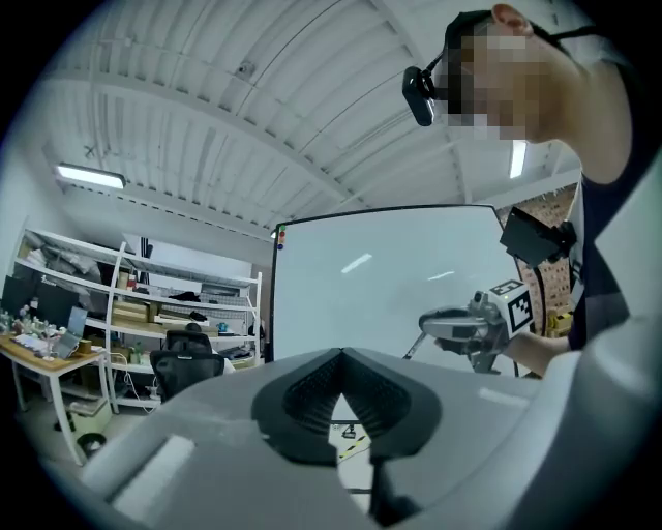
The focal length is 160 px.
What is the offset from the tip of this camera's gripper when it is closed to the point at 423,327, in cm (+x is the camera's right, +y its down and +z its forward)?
(14.4, 4.8, 12.4)

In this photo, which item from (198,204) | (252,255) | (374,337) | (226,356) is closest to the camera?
(374,337)

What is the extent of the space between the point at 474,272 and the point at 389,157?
1586 mm

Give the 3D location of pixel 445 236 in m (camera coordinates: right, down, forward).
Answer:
(0.484, -0.136, 0.587)

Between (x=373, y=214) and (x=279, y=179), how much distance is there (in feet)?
5.178

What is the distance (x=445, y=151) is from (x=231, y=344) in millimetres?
4077

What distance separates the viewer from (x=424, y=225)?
0.618m

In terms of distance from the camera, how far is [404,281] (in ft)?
1.866

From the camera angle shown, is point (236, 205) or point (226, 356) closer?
point (226, 356)

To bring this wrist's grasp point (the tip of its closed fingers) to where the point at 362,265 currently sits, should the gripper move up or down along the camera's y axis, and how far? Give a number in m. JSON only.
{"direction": "up", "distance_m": 0.063}

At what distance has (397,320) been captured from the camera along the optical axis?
0.532 m

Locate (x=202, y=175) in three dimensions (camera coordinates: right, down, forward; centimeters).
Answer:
(-160.6, -113.2, 140.6)

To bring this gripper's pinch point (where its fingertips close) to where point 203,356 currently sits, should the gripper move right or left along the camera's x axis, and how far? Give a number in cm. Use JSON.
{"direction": "left", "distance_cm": 86.0}

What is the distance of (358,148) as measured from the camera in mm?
1382

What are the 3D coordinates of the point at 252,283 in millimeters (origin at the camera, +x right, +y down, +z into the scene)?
(-1202, 228, 2169)

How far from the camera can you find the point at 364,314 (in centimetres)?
56.0

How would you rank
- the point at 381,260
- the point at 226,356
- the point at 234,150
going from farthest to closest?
the point at 226,356 > the point at 234,150 > the point at 381,260

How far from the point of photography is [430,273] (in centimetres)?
55.7

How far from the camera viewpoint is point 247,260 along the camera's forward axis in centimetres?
290.7

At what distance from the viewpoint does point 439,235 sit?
593 mm

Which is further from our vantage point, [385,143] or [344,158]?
[344,158]

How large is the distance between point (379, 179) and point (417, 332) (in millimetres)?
1708

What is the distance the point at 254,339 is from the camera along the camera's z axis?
1.907 m

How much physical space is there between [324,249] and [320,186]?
4.360 ft

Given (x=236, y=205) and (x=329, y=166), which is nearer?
(x=329, y=166)

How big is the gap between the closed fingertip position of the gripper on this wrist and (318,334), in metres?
0.504

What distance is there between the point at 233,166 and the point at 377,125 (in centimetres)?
158.4
